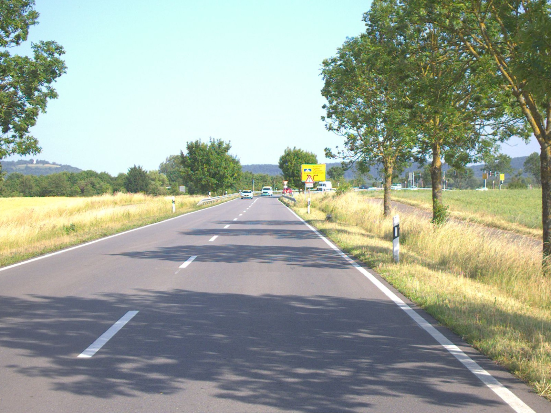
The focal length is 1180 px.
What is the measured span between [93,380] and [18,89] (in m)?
19.3

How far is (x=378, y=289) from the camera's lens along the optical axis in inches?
699

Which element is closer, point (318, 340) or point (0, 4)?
point (318, 340)

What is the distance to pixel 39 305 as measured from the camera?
15247mm

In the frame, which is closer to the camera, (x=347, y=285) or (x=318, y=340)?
(x=318, y=340)

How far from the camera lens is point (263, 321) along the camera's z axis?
44.5ft

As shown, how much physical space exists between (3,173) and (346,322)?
57.0 ft

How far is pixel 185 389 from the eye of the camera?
9.01 m

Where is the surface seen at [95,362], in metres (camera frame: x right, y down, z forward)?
(-1.57, 1.35, 10.32)

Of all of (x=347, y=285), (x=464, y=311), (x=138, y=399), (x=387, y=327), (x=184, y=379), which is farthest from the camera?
(x=347, y=285)

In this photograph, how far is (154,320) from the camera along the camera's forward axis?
13534mm

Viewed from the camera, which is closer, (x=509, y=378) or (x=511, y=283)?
(x=509, y=378)

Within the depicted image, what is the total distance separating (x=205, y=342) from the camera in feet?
38.3

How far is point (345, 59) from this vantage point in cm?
3506

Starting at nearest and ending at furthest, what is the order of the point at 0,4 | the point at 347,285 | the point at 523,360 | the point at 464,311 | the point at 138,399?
1. the point at 138,399
2. the point at 523,360
3. the point at 464,311
4. the point at 347,285
5. the point at 0,4

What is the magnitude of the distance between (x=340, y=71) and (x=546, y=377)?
25625 mm

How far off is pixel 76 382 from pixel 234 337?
307cm

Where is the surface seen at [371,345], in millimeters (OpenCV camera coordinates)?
(933, 1348, 11520)

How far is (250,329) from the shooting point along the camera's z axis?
12.7 metres

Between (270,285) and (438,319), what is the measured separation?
16.0ft

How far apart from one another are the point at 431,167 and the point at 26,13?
1641 cm

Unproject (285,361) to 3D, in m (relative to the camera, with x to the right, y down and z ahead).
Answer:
(0.09, 1.37, 10.47)

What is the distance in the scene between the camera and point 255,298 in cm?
1629
